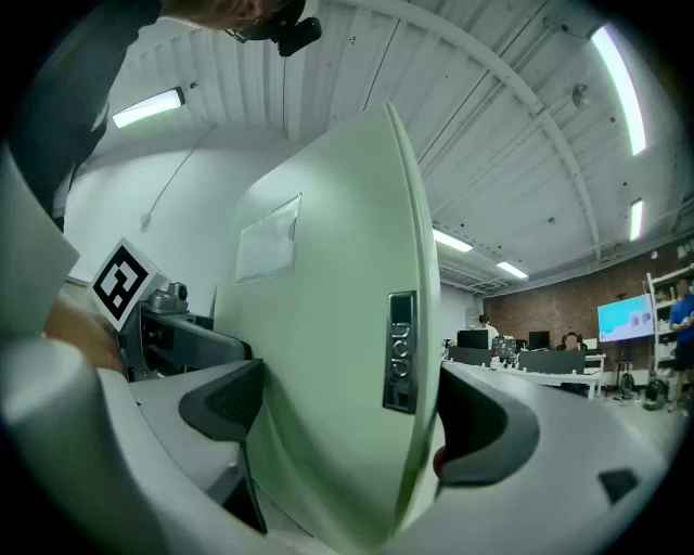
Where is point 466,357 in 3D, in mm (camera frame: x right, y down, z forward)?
(1973, 1320, 2195)

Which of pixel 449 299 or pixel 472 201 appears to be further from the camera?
pixel 449 299

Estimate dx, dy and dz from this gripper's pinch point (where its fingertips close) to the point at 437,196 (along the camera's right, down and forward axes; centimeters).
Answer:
(128.7, -119.9, 191.0)

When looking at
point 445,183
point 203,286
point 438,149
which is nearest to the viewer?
point 203,286

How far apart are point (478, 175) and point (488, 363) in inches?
104.98

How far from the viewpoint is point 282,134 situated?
1.29 m

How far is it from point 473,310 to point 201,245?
280.56 inches

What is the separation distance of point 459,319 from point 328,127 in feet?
19.80

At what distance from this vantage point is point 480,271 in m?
3.94

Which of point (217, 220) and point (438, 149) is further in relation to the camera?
point (438, 149)

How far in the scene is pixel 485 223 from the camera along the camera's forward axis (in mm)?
2253

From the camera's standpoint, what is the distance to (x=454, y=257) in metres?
3.58

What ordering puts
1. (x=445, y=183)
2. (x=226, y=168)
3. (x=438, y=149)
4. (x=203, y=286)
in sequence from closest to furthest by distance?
1. (x=203, y=286)
2. (x=226, y=168)
3. (x=438, y=149)
4. (x=445, y=183)

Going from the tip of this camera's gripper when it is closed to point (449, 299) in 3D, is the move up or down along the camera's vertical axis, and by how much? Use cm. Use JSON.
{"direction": "down", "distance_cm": 68.4}

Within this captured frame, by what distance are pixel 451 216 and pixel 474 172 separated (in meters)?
0.86

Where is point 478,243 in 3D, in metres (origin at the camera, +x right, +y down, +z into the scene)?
(2.707, -0.703, 2.811)

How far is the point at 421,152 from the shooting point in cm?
146.3

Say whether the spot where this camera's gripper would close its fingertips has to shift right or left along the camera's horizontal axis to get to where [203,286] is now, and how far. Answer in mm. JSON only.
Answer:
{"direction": "left", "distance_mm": 905}

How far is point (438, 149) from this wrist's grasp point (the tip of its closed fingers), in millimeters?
2168

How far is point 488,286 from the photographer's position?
4.78 metres

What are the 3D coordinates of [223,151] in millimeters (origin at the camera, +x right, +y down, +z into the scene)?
(-1152, -1180, 1081)

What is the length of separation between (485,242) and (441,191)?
1.78m

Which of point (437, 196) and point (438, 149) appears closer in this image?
point (438, 149)

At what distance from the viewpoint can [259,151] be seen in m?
1.17

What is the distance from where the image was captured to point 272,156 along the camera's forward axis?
46.75 inches

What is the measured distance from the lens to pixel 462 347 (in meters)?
2.45

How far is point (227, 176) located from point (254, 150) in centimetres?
39.0
